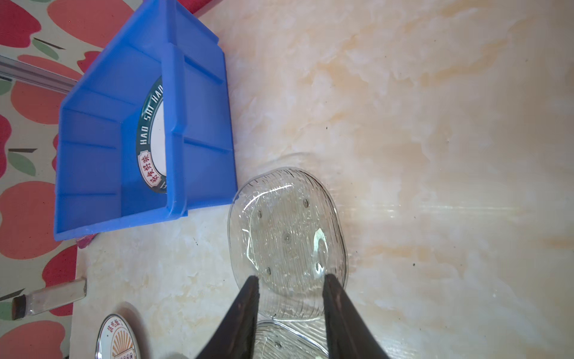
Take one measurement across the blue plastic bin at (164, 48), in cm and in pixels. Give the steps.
Actual size ≈ 24.4 cm
Edge pixels: (127, 21), (147, 223)
Apparent size = √((147 − 127)² + (223 − 21)²) = 203 px
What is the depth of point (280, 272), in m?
0.232
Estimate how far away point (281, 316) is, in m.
0.227
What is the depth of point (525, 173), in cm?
14.1
